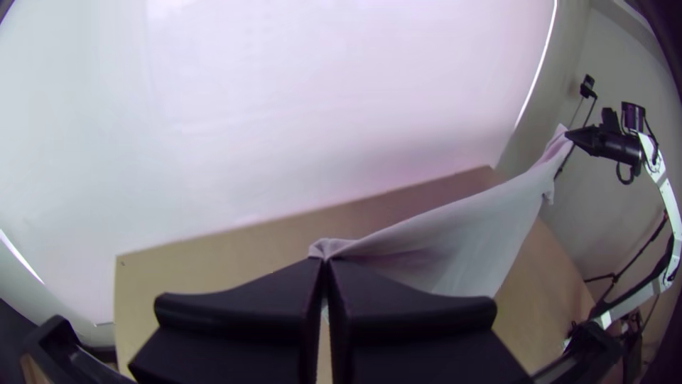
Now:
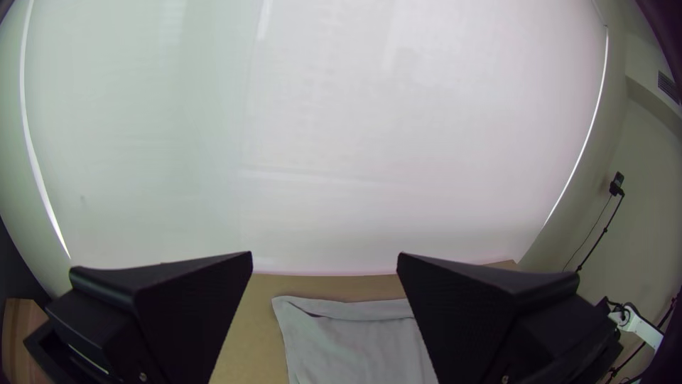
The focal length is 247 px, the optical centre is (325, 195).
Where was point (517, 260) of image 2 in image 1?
[494, 165]
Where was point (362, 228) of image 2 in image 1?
[305, 154]
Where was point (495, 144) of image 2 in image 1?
[443, 36]
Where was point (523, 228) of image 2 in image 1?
[493, 130]
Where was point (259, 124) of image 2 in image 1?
[154, 72]
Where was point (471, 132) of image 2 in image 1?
[410, 25]
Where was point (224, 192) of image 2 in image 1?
[142, 157]
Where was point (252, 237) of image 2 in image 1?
[188, 196]
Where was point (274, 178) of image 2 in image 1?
[187, 124]
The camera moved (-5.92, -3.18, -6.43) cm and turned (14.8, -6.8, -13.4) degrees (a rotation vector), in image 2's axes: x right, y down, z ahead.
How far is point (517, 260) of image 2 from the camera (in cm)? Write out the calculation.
Same point in image 1: (494, 165)
Lens distortion: too large to triangulate
Estimated depth: about 91.7 cm
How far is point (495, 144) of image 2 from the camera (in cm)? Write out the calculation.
Same point in image 1: (443, 36)
Lens distortion: too large to triangulate
Estimated depth: about 49.1 cm
